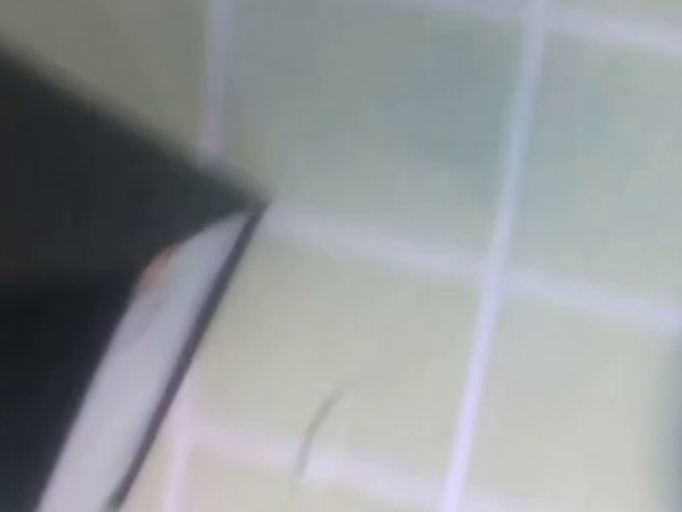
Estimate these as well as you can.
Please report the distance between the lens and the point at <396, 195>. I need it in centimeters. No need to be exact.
22
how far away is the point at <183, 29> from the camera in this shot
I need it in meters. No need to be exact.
0.23
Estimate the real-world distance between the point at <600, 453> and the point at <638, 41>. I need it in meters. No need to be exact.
0.06
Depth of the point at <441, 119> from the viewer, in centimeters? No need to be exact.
21
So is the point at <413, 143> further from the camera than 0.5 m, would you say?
no
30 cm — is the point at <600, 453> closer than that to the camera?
yes
